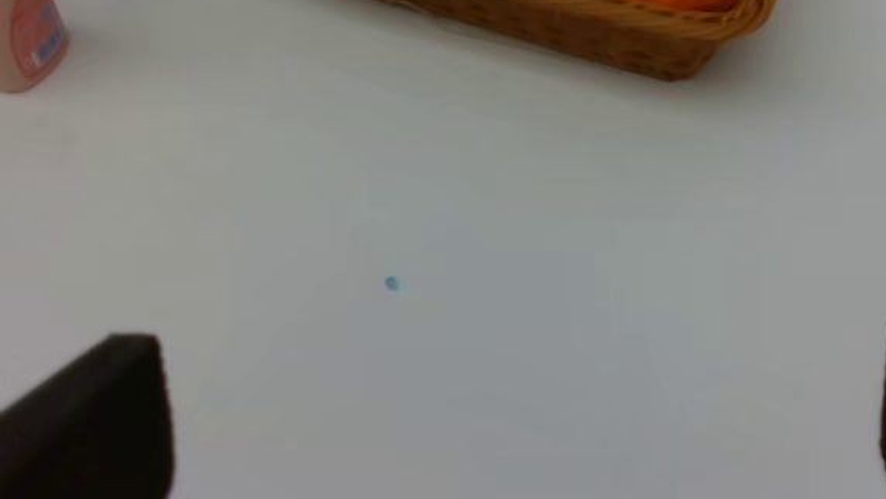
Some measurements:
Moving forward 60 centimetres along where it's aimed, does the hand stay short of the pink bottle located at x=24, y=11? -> no
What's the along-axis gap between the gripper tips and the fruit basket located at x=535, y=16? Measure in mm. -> 404 millimetres in the pointing direction.
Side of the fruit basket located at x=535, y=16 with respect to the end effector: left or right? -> Right for the fruit basket located at x=535, y=16.
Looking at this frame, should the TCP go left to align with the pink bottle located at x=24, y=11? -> yes
